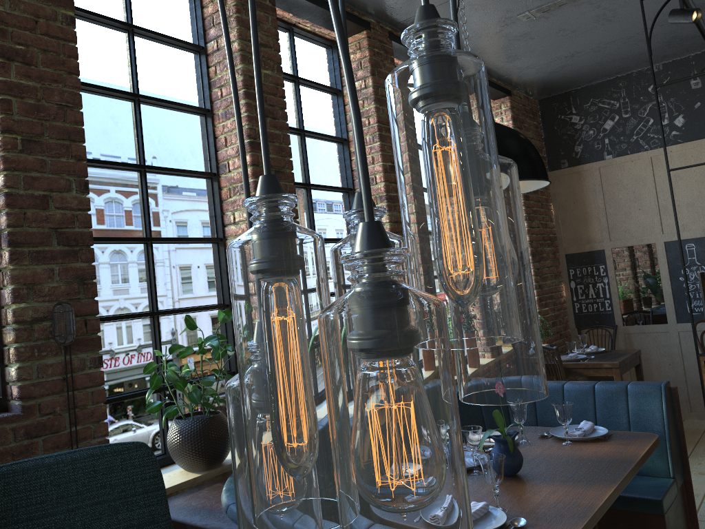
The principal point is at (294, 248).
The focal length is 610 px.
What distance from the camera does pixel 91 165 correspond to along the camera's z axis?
8.72 ft

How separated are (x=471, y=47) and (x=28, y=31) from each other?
3.62 m

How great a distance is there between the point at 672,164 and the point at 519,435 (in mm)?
3846

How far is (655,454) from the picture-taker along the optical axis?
10.5 ft

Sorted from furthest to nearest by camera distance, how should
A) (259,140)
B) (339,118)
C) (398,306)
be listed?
(339,118), (259,140), (398,306)

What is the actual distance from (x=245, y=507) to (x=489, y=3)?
424cm

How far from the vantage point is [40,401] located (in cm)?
207

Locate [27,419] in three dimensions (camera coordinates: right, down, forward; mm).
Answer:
(-890, 567, 2020)

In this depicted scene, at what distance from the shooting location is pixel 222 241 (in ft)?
10.3

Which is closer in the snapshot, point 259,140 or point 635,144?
point 259,140

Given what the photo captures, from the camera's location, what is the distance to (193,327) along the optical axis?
2.80 metres

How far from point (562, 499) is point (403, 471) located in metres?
2.25

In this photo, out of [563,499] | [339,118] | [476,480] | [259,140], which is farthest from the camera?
[339,118]

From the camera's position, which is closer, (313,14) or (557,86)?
(313,14)

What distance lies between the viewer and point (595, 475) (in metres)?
2.43

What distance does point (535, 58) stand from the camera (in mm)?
5246

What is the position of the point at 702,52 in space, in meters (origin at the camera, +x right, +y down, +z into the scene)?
(3.70, -1.78, 5.51)

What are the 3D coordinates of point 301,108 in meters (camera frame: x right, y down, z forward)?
(0.04, -0.88, 3.80)

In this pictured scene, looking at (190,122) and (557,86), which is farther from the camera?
(557,86)

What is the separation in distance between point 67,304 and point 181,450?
0.81 metres

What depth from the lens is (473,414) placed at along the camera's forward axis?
369 cm

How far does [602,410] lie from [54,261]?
2994 mm

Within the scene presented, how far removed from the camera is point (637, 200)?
585 cm
